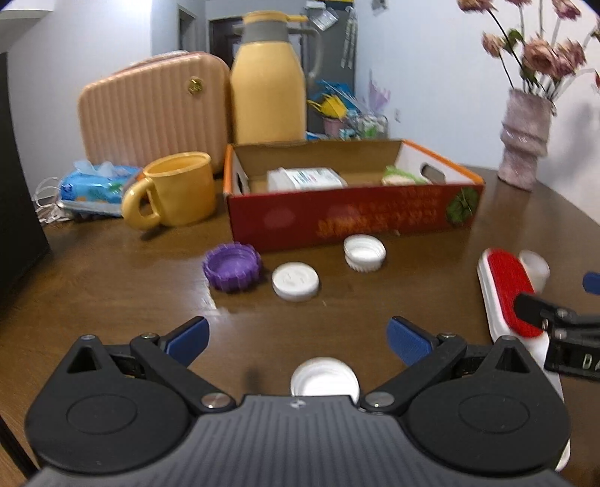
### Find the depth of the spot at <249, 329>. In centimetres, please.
Approx. 21.6 cm

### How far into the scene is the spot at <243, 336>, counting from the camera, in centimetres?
Approx. 21.0 cm

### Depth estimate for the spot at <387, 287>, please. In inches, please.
Approx. 10.1 in

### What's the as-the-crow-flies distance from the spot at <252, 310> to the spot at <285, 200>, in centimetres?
Approx. 10.9 cm

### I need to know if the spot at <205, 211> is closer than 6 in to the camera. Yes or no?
No

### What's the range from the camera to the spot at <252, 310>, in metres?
Approx. 0.233 m

